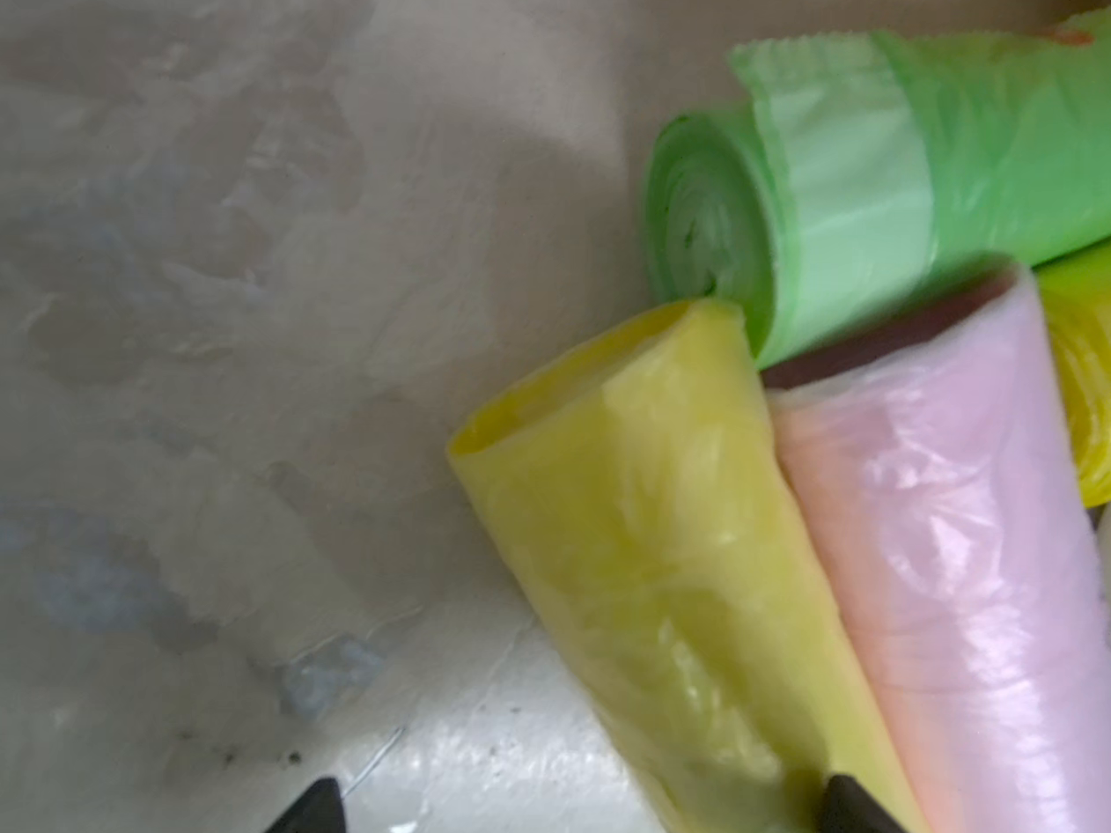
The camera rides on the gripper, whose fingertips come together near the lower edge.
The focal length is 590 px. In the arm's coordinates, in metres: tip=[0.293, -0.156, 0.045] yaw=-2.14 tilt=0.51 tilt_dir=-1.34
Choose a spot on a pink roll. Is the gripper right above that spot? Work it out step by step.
Pink roll: pixel (955, 595)
Going straight down, the gripper lands at: (538, 720)
Offset right in the picture ≈ 0.058 m
Offset up in the picture ≈ 0.030 m
Picture right, in the arm's axes = (cos(yaw), sin(yaw)) = (cos(-2.14), sin(-2.14)) = (-0.539, -0.842)
Picture up, in the arm's axes = (-sin(yaw), cos(yaw)) = (0.842, -0.539)
Move = offset right × picture right + offset up × picture up = 0.058 × (-0.539, -0.842) + 0.030 × (0.842, -0.539) = (-0.006, -0.065) m
New position = tip + move = (0.293, -0.156) + (-0.006, -0.065) = (0.287, -0.221) m
Length of the move = √((-0.006)² + (-0.065)²) = 0.065 m
Lined up (within 0.02 m)? 0.065 ≥ 0.02, so no
